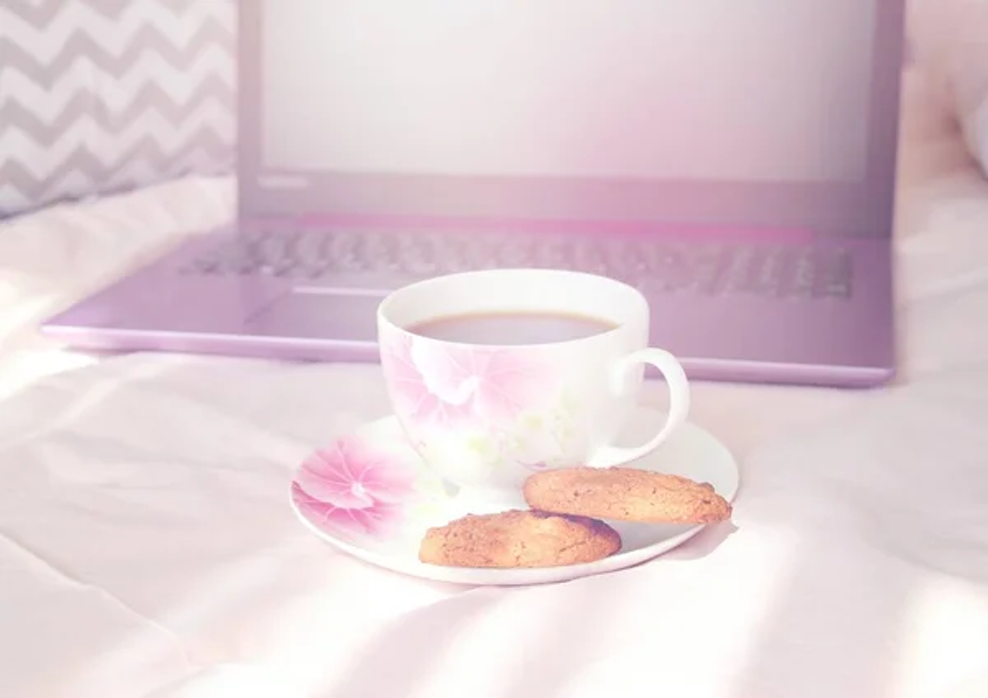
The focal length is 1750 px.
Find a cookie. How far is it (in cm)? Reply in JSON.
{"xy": [626, 496], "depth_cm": 52.1}
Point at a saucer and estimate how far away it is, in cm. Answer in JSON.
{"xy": [414, 499], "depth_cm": 57.4}
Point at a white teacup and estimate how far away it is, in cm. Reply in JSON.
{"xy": [519, 377], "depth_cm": 55.1}
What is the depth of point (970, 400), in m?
0.658
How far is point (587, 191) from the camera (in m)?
0.960
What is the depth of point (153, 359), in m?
0.726
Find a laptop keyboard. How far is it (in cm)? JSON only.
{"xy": [539, 249], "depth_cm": 87.9}
